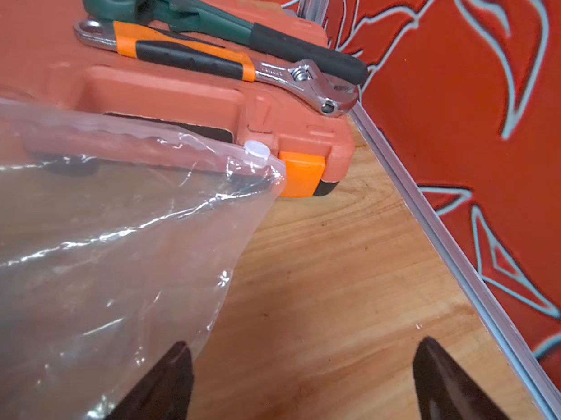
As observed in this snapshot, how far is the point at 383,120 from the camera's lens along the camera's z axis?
0.38 m

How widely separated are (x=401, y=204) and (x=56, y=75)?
275 mm

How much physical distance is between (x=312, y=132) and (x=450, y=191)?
0.610 ft

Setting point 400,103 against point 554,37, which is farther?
point 400,103

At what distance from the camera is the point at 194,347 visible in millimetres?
179

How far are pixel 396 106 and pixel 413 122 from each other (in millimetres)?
34

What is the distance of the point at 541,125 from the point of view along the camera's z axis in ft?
0.71

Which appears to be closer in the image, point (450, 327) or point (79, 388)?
point (79, 388)

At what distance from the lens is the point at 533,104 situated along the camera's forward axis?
219 millimetres

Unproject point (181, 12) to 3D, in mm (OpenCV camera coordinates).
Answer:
(-81, -153, 246)

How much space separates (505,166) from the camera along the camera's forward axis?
0.817ft

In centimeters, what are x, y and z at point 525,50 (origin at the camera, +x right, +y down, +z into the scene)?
(19.5, -11.9, 21.6)

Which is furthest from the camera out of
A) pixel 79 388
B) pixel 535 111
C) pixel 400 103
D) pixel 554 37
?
pixel 400 103

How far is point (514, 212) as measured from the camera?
0.25 metres

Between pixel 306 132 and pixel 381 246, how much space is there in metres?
0.11

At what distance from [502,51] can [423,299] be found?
0.673ft

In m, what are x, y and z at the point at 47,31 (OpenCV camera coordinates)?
(-0.158, -0.114, 0.212)

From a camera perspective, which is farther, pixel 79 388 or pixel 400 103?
pixel 400 103

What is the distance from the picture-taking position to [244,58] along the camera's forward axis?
0.22 meters

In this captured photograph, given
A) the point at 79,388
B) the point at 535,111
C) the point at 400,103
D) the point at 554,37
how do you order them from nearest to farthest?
the point at 79,388 → the point at 554,37 → the point at 535,111 → the point at 400,103

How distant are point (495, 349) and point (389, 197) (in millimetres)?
134

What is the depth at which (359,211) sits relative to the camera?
0.854 ft

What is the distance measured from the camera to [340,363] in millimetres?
189
